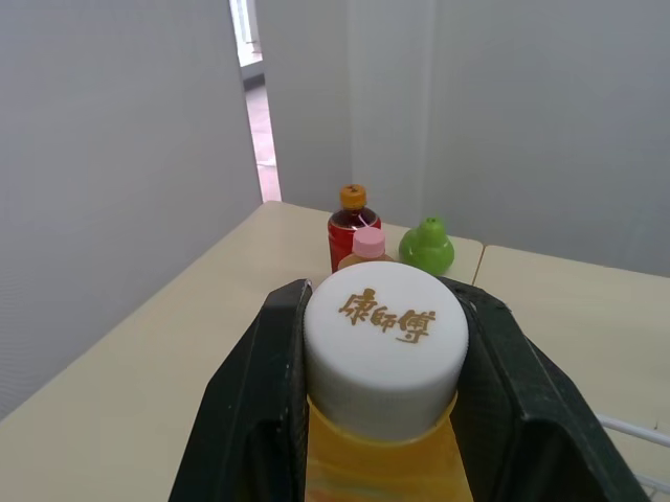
Query: If the items were listed from top to bottom as they appear in the image, would the white cap at (x=387, y=326) come after the red bottle at (x=354, y=217)?
Result: Yes
Query: Does the red bottle at (x=354, y=217) miss out on being the less distant of it and the white cap at (x=387, y=326) from the lens?
Result: Yes
